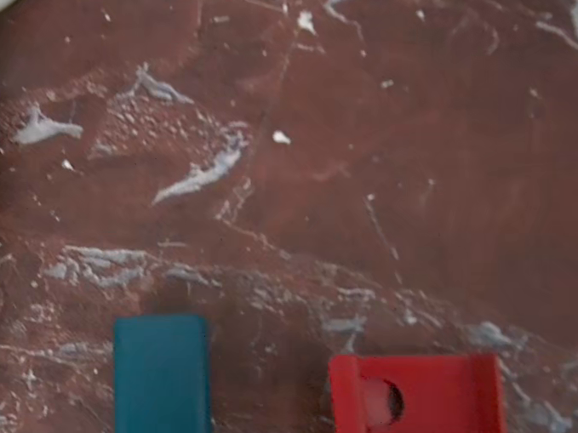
| estimated depth of the spot at x=330, y=172 | 0.209 m |
| depth at the spot at x=469, y=111 | 0.219 m |
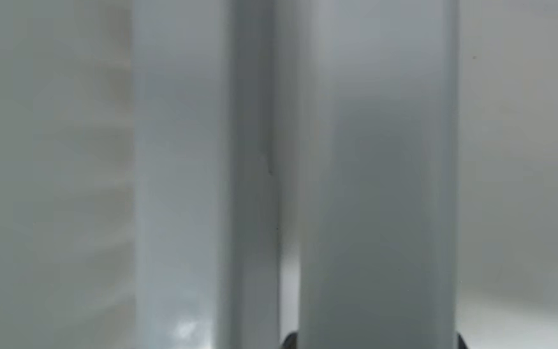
| estimated depth of the spot at x=518, y=102 | 0.111 m |
| depth at the spot at x=410, y=141 | 0.069 m |
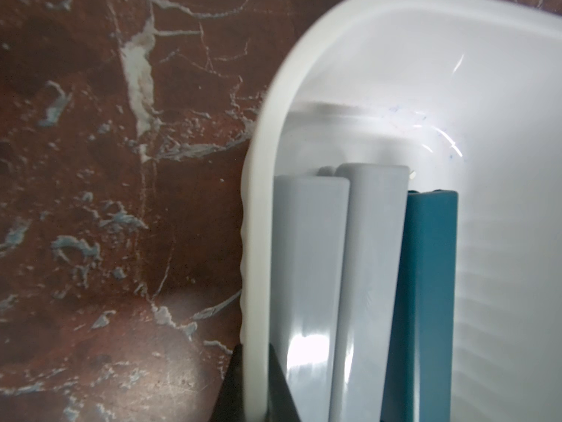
| estimated depth of the spot at x=191, y=419 | 0.119 m |
| depth at the spot at x=98, y=80 | 0.091 m |
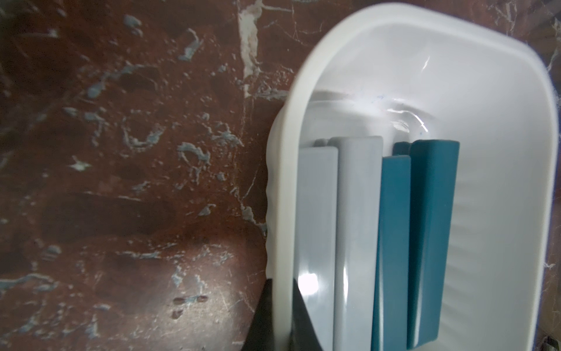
| estimated depth of the spot at x=441, y=35 | 0.071 m |
| depth at the spot at x=67, y=180 | 0.090 m |
